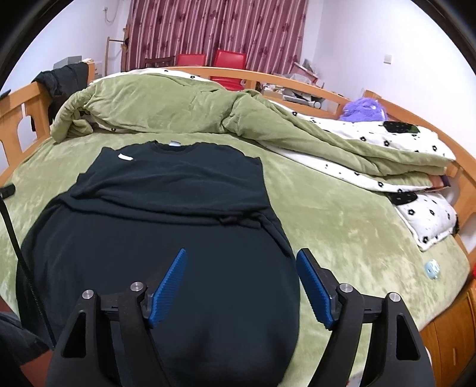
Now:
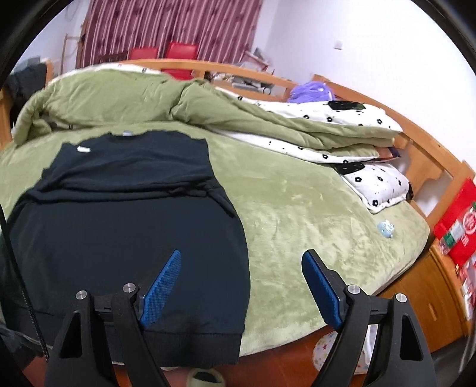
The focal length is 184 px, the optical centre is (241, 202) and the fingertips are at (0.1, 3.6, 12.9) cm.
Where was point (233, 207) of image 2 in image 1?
[289, 245]
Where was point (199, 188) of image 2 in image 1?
[253, 219]
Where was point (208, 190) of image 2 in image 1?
[263, 222]
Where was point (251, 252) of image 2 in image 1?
[303, 297]
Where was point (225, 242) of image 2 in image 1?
[278, 286]
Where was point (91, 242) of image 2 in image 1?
[126, 268]
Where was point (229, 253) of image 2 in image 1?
[281, 299]
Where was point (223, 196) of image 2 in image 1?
[279, 231]
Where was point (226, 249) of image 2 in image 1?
[278, 294]
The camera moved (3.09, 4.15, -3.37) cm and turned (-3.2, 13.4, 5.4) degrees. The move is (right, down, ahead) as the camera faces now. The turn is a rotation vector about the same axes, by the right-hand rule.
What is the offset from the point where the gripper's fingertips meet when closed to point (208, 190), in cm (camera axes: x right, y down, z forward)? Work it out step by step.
In image 1: (263, 222)
Lens distortion: small
Corrected for the turn = (263, 222) rotated by (3.2, -13.4, -5.4) degrees = (221, 211)
Shift in y = 211 − 190 = 21 px
Pixels from centre = 211 − 202 = 9 px
Depth = (focal length × move down − pixels from centre × move ahead) / shift = (184 × 4.15 − 9 × (-3.37)) / 21 = (763.6 − (-30.33)) / 21 = 793.93 / 21 = 37.8 cm
Right of the camera ≈ -7.0 cm
Down from the camera ≈ -2.5 cm
From the fingertips = (right, down, depth) − fingertips = (-7.0, -2.5, 37.8) − (0.1, 3.6, 12.9) = (-7.1, -6.1, 24.9) cm
Is that point where the fingertips would close? no
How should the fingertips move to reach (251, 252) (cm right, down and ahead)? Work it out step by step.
In image 1: (303, 297)
Lens distortion: too large to triangulate
Estimated depth ≈ 30.4 cm
Right of the camera = (x − centre x) × depth / focal length = (251 − 241) × 30.4 / 184 = 1.7 cm
Down from the camera = (y − centre y) × depth / focal length = (252 − 202) × 30.4 / 184 = 8.3 cm
From the fingertips = (right, down, depth) − fingertips = (1.7, 8.3, 30.4) − (0.1, 3.6, 12.9) = (1.6, 4.7, 17.5) cm
Is that point where the fingertips would close? no
